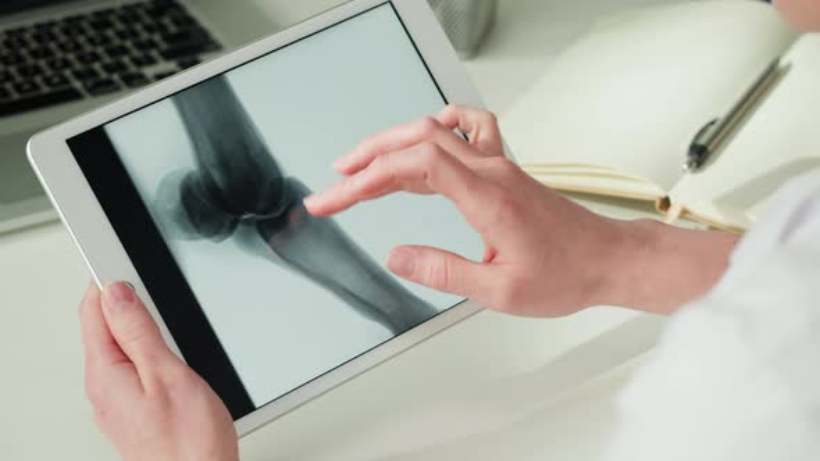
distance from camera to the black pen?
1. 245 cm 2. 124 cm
2.
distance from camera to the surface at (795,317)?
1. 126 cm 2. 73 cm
2.
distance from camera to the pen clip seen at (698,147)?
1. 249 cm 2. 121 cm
2.
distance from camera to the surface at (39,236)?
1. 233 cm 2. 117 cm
2.
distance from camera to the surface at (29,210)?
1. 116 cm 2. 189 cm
1.
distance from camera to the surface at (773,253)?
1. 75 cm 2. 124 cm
1.
